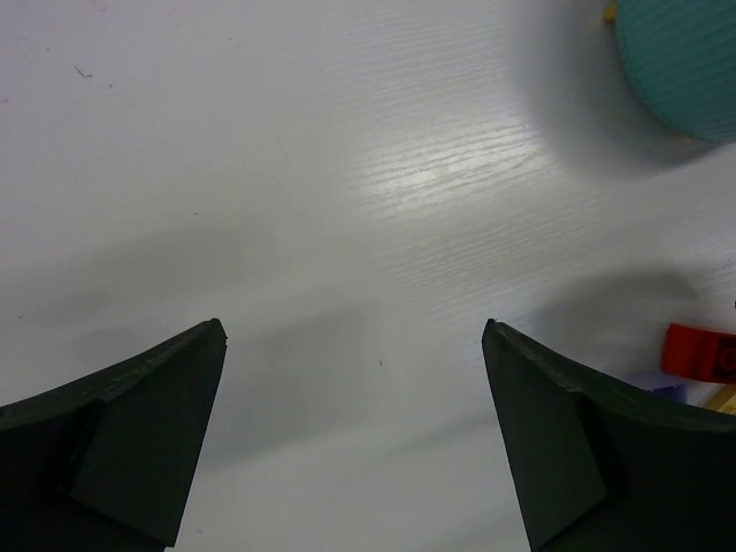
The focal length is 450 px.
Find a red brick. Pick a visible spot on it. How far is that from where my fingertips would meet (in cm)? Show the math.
Where the fingertips would meet: at (351, 332), depth ≈ 14.9 cm
Red brick: at (700, 351), depth ≈ 27.4 cm
Forward = object depth - fingertip depth = 27.4 - 14.9 = 12.5 cm
Right of the fingertips ≈ 20.9 cm
Down from the fingertips ≈ 2.8 cm
Straight-line distance = √(forward² + right² + down²) = √(12.5² + 20.9² + 2.8²) = 24.5 cm
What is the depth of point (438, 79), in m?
0.251
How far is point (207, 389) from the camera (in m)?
0.135
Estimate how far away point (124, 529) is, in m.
0.090
